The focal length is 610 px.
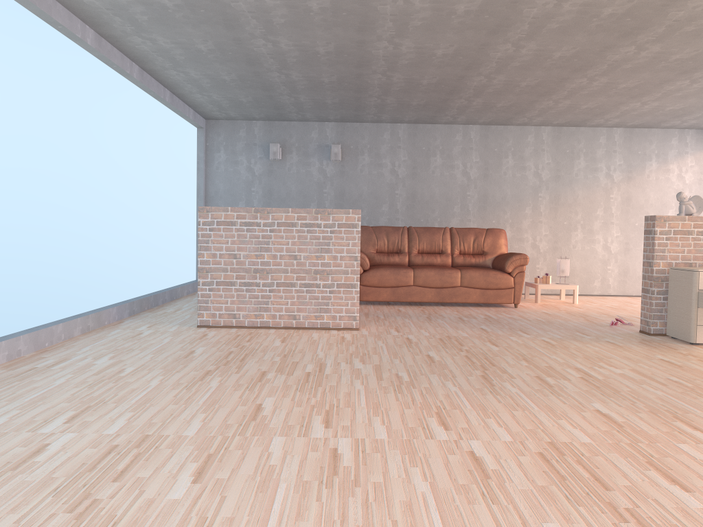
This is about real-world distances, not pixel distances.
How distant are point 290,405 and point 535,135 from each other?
7.11m

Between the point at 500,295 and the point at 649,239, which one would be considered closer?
the point at 649,239

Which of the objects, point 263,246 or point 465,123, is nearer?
point 263,246

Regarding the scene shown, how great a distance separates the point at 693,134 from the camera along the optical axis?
29.2 ft

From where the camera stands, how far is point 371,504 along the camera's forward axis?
1889 millimetres

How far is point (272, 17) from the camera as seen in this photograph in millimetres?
4610

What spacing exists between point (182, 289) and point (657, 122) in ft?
22.4

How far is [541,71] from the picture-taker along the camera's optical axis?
19.5ft

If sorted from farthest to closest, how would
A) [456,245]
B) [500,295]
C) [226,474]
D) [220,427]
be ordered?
[456,245], [500,295], [220,427], [226,474]

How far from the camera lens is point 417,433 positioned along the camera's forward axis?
2.58m

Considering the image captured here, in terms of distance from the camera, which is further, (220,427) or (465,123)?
(465,123)

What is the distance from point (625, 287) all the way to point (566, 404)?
6.63 metres

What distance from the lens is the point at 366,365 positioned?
391cm

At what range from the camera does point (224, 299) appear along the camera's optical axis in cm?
532

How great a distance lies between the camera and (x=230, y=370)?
3700mm

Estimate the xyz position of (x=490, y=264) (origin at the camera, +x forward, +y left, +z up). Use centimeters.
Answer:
(785, -179, -1)

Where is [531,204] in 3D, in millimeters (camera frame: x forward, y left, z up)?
(8929, -2643, 861)

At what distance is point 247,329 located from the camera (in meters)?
5.30

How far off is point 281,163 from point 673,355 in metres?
5.98

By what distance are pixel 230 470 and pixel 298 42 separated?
403 centimetres

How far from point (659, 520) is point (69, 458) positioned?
1995 millimetres

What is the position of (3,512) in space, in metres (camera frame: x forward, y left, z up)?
(1.79, 1.02, -0.73)

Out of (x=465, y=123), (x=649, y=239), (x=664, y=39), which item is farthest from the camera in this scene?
(x=465, y=123)
